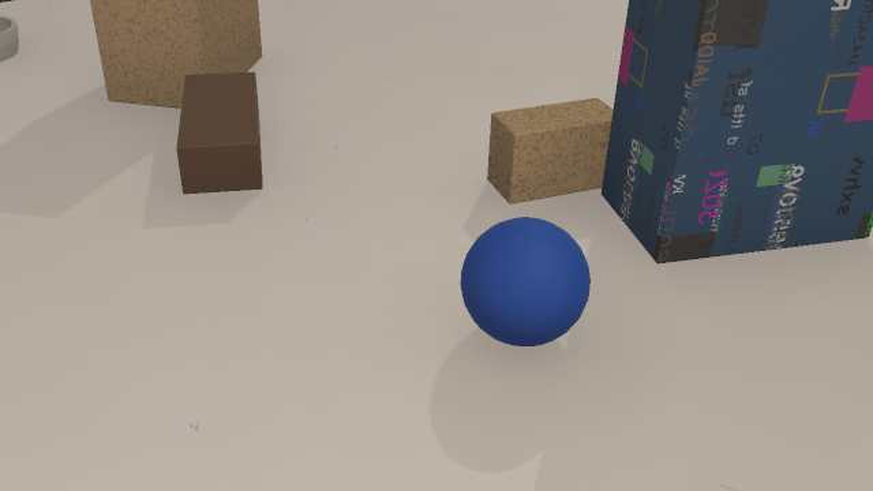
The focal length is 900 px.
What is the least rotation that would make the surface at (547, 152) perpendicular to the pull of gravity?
90°
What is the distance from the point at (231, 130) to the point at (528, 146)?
13 centimetres
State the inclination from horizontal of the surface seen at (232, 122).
0°
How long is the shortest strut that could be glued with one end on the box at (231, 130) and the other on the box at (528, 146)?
10 centimetres
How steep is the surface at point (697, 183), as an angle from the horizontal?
90°
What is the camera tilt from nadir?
57°
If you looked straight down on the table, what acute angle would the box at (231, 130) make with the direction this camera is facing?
12°
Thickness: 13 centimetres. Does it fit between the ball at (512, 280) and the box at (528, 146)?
Nope
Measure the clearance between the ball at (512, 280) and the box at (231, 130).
12 centimetres
